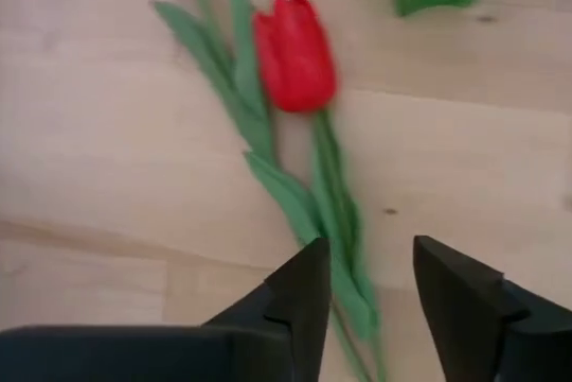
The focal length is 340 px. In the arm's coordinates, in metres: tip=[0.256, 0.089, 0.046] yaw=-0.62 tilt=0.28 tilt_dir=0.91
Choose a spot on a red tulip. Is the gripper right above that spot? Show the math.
Red tulip: at (295, 53)
Going straight down, the gripper lands at: (358, 227)
Gap right in the image ≈ -0.026 m
Gap up in the image ≈ 0.072 m
Image right, in the arm's axes = (cos(yaw), sin(yaw)) = (cos(-0.62), sin(-0.62)) = (0.814, -0.581)
Image up, in the arm's axes = (-sin(yaw), cos(yaw)) = (0.581, 0.814)
Move = gap right × image right + gap up × image up = -0.026 × (0.814, -0.581) + 0.072 × (0.581, 0.814) = (0.021, 0.074) m
New position = tip + move = (0.256, 0.089) + (0.021, 0.074) = (0.277, 0.163) m
Distance to move = √(0.021² + 0.074²) = 0.077 m
Lined up (within 0.02 m)? 0.077 ≥ 0.02, so no
